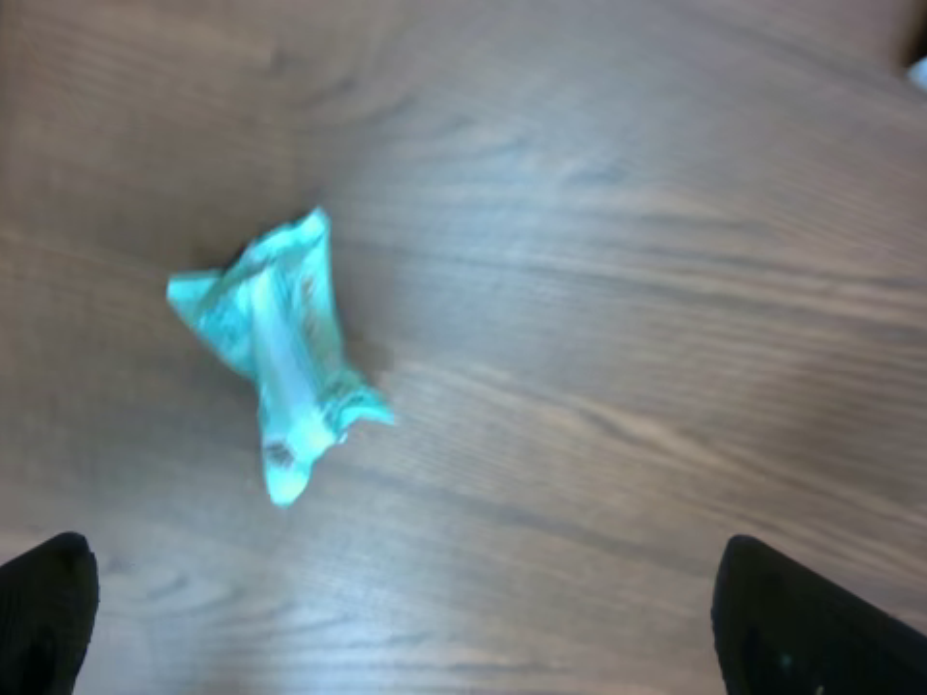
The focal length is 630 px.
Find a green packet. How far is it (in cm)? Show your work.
Position in the image: (253, 307)
Edges: (245, 251), (334, 444)
Apparent size = √((334 − 245)² + (444 − 251)²) = 213 px
Actual size ≈ 10.1 cm
Distance = focal length × actual size / apparent size = 630 × 10.1 / 213 = 29.9 cm
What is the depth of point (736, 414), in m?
0.360
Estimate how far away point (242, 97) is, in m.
0.307
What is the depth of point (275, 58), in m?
0.305
